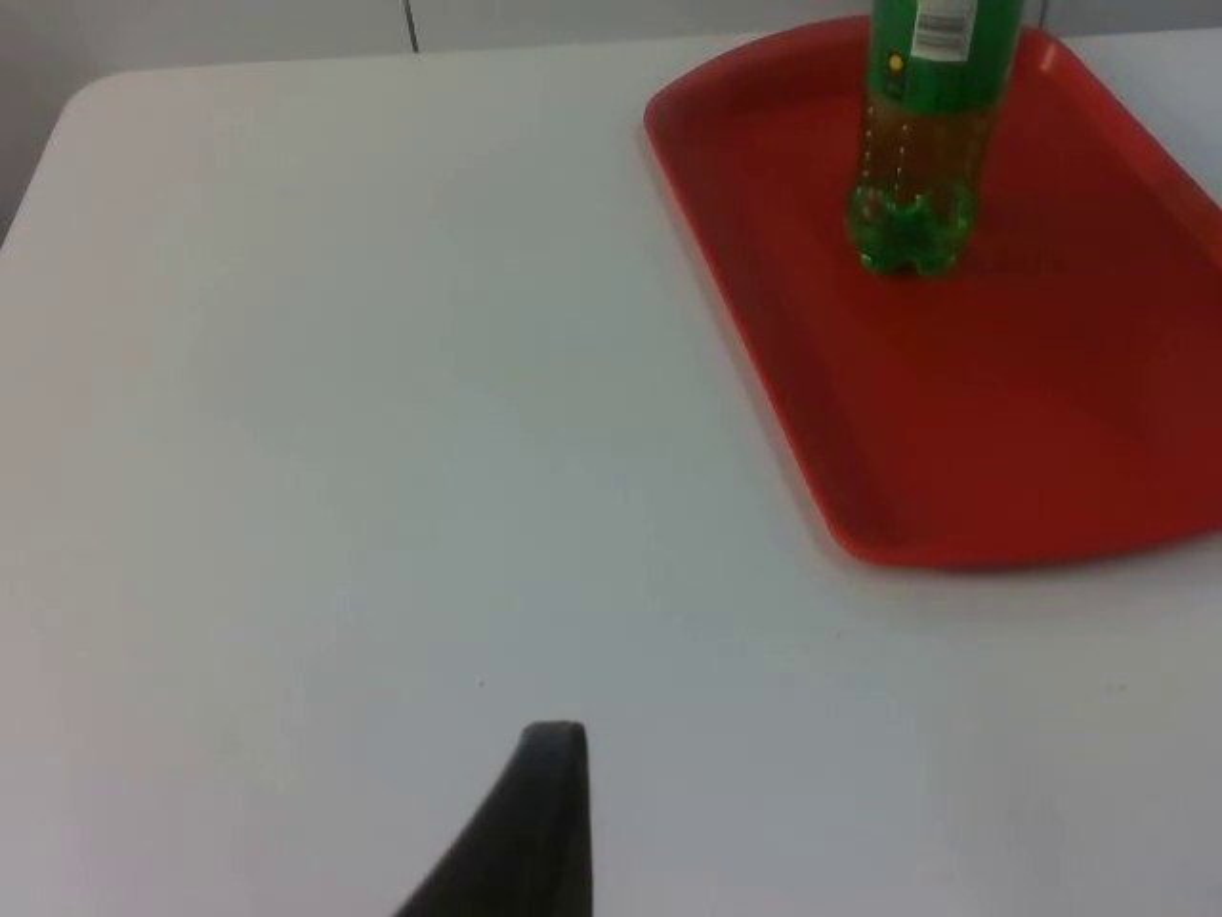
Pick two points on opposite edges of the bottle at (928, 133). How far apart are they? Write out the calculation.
Actual size ≈ 5.5 cm
Edges: (864, 126), (987, 140)
Size in the image = √((987 - 864)² + (140 - 126)²) = 124 px
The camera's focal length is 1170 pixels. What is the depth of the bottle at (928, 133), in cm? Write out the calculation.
Depth = focal length · actual size / size in the image = 1170 · 5.5 / 124 = 51.9 cm
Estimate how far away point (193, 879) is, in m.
0.40
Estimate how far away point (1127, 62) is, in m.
0.71
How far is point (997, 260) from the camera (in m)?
0.59
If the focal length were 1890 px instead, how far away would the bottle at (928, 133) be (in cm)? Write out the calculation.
Depth = focal length · actual size / size in the image = 1890 · 5.5 / 124 = 83.8 cm
